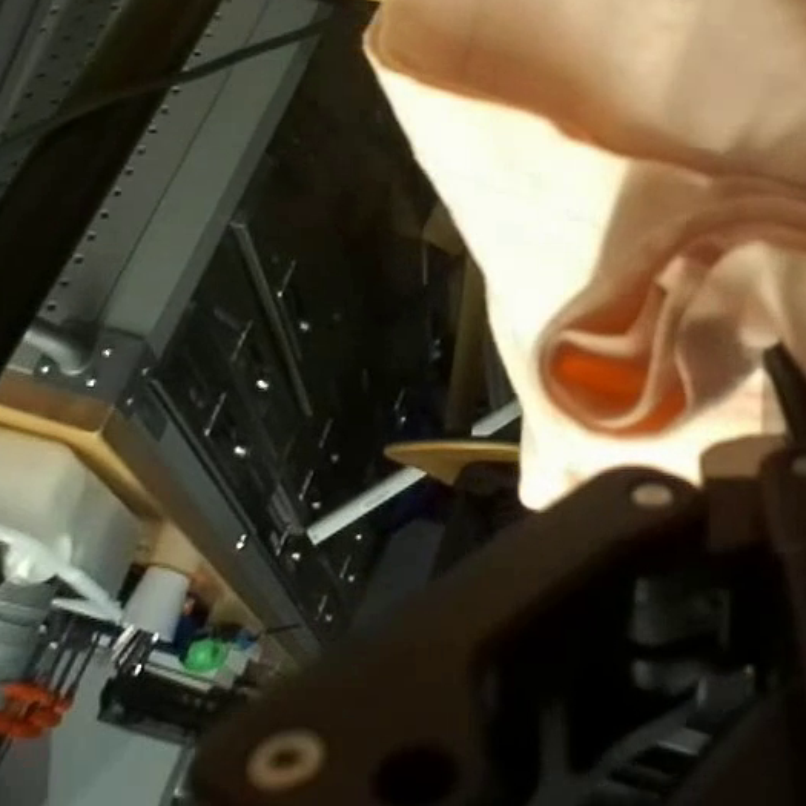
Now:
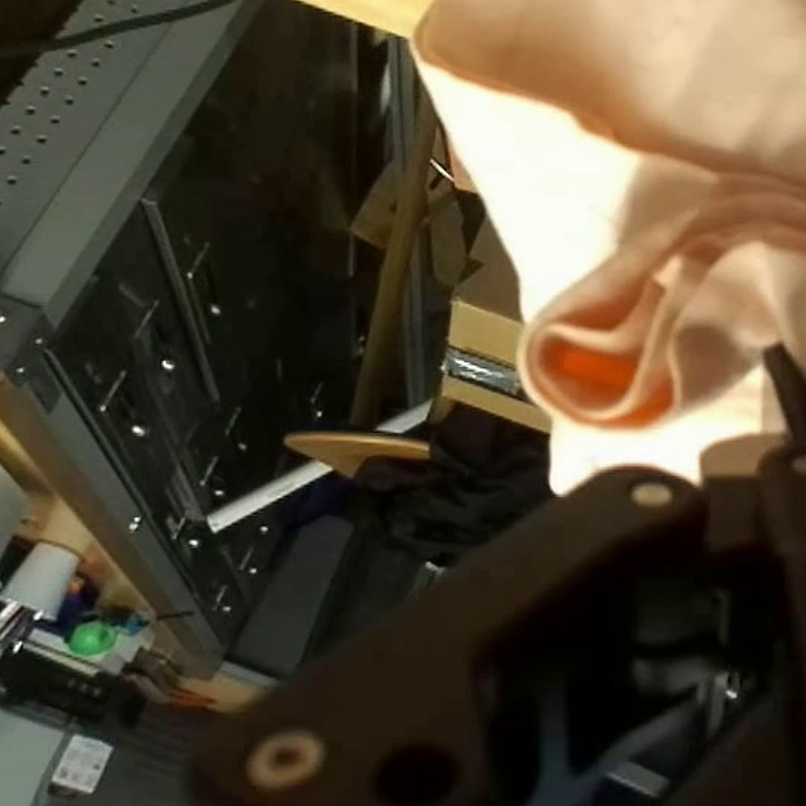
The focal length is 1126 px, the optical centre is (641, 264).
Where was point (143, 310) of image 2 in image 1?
[238, 332]
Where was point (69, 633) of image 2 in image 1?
[184, 652]
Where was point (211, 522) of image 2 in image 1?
[311, 535]
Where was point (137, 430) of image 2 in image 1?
[239, 450]
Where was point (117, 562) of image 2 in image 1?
[225, 580]
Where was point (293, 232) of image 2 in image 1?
[370, 242]
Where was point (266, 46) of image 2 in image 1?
[335, 59]
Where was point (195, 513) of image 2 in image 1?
[296, 527]
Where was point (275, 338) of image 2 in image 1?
[359, 349]
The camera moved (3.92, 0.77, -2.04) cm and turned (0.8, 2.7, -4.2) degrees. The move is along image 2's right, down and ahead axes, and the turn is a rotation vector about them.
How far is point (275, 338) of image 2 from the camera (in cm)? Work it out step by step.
Same point in image 1: (359, 349)
Lens distortion: small
With the camera's turn undone = (359, 349) rotated by (-0.8, -2.7, 4.2) degrees = (295, 343)
Disparity in x = 295 - 275 = 20 px
Pixels from centre = 295 - 641 = -346 px
Depth = (focal length * move right - pixels from centre * move ahead) / disparity = (1126 * 3.92 - (-346) * (-2.04)) / 20 = (4413.92 - 705.84) / 20 = 3708.08 / 20 = 185.4 cm
